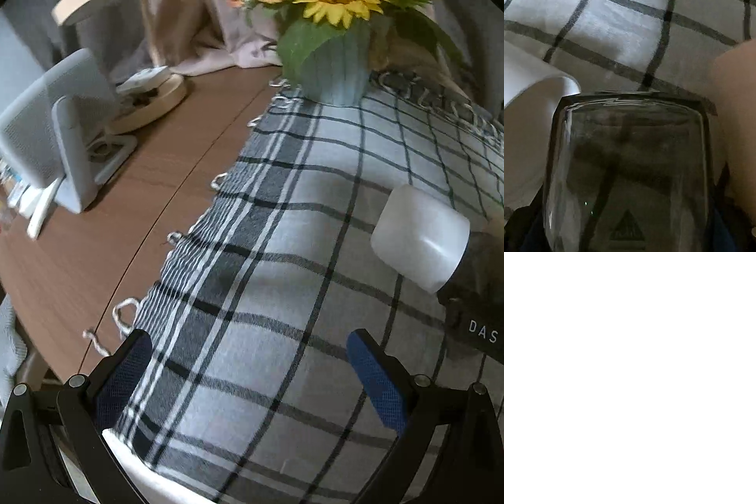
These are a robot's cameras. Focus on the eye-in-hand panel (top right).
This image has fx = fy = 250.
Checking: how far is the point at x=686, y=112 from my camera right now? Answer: 9.4 cm or so.
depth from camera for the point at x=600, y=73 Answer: Maybe 14.7 cm.
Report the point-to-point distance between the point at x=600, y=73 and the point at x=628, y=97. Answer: ~5.9 cm
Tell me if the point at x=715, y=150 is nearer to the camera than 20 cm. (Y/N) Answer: Y
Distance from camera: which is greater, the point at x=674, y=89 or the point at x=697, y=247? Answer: The point at x=674, y=89 is more distant.
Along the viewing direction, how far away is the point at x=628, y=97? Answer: Looks like 9.4 cm.
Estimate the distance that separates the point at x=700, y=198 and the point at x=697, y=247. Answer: They're about 1.9 cm apart.
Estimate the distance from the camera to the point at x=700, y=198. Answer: 8.8 cm, roughly.
